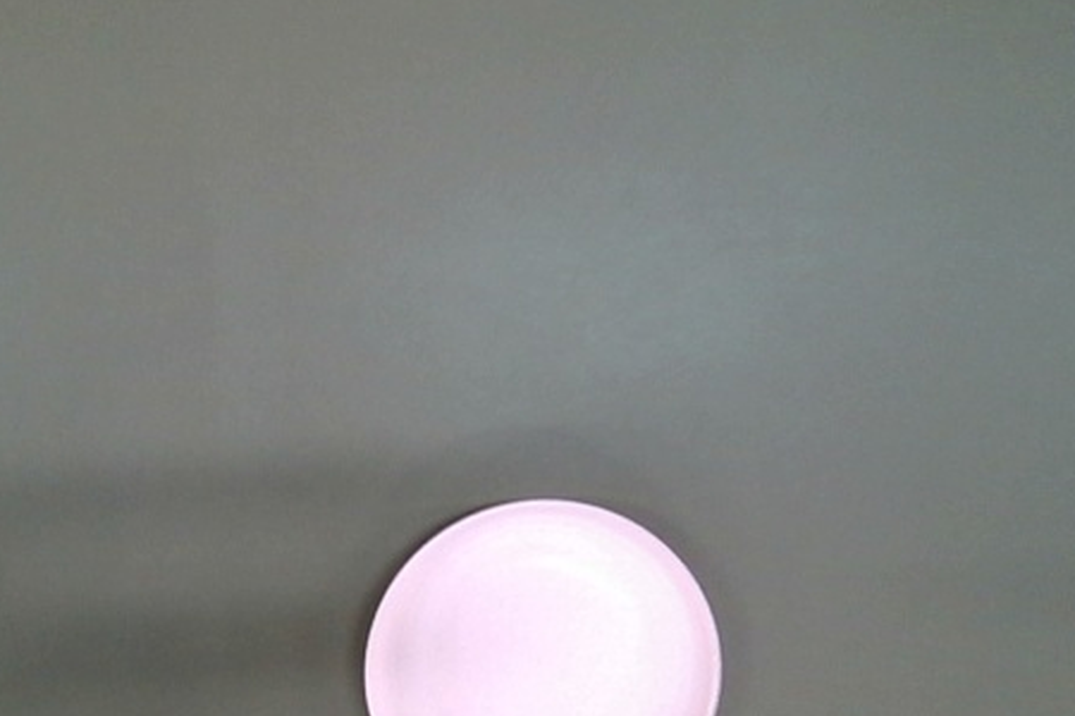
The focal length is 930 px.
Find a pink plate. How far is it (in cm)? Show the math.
Position in the image: (545, 674)
Edge pixels: (366, 670), (720, 670)
Apparent span = 720 − 366 = 354 px
Actual span ≈ 19.7 cm
Depth = focal length × actual span ÷ apparent span = 930 × 19.7 ÷ 354 = 51.8 cm
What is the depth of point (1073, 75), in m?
0.491
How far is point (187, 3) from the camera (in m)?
0.488
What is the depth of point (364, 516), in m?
0.522
